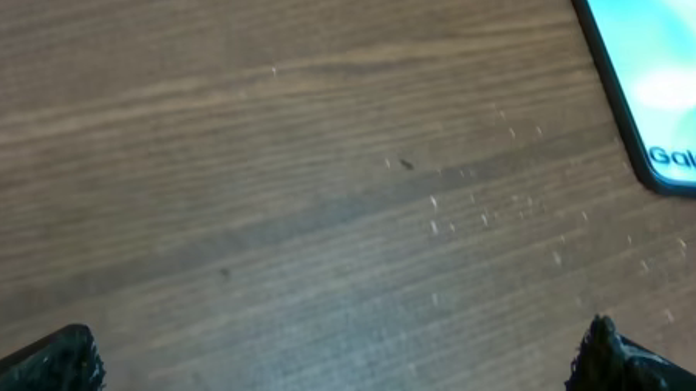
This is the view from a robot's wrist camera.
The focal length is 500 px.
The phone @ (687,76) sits 23.6 centimetres from the camera.
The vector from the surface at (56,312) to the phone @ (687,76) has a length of 27.9 centimetres.
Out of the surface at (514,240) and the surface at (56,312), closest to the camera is the surface at (56,312).
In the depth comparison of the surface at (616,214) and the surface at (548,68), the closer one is the surface at (616,214).
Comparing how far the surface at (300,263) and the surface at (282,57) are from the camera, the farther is the surface at (282,57).
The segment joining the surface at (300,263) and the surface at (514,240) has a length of 7.8 centimetres.
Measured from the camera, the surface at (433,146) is 20.3 centimetres away.
